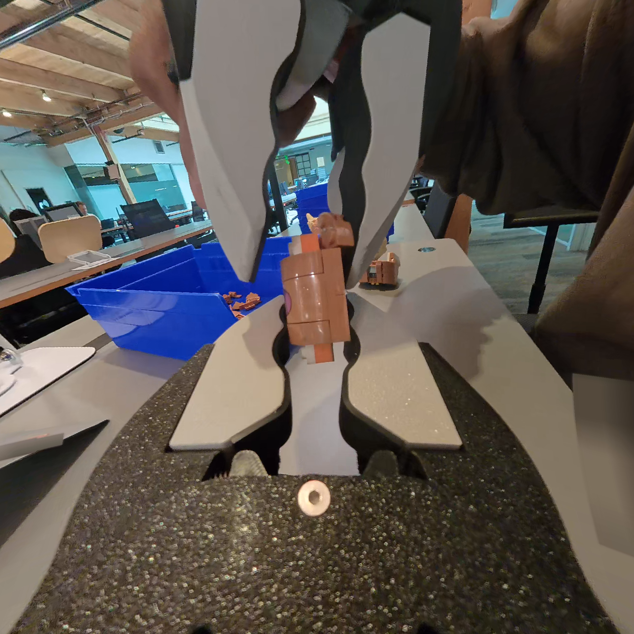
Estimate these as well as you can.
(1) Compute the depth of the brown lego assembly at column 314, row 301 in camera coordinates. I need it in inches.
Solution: 3.7 inches
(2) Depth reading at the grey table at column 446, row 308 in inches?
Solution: 13.6 inches
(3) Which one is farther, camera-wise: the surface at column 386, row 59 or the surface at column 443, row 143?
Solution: the surface at column 443, row 143
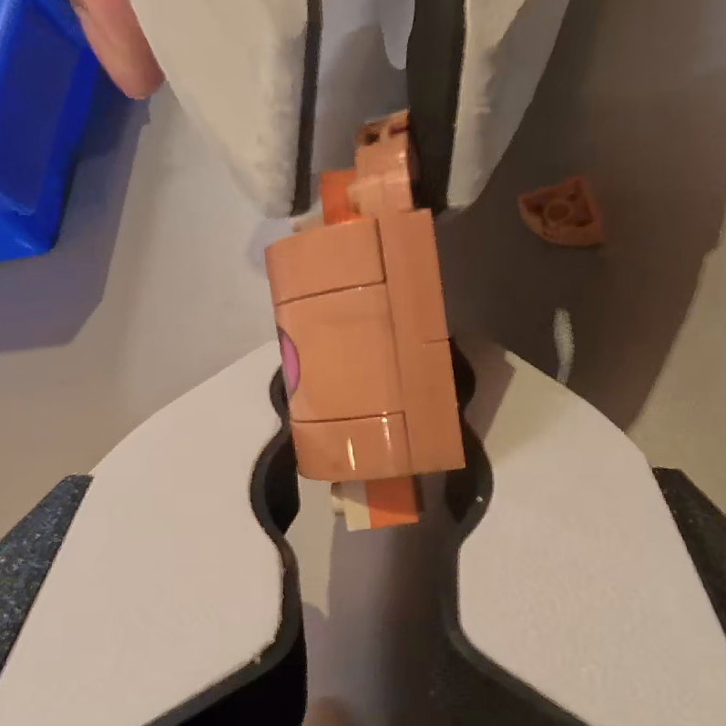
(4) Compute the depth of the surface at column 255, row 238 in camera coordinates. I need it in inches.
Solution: 8.3 inches
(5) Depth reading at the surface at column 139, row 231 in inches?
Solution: 9.0 inches
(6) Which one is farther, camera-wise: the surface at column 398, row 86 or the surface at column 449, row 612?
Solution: the surface at column 398, row 86
